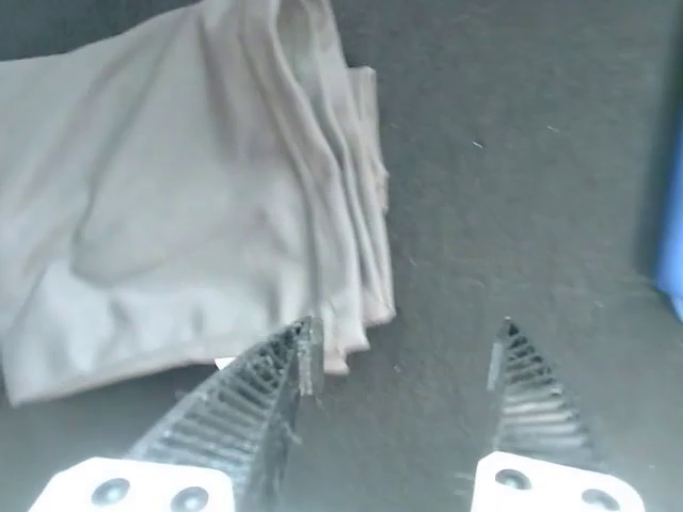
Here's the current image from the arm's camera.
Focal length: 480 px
* **the shirt seen at 180,203 distance to camera:** 23.1 cm.
* **the surface at 153,130 distance to camera:** 23.2 cm.
* **the surface at 69,81 distance to camera:** 23.8 cm.
* **the surface at 608,428 distance to camera:** 21.6 cm.
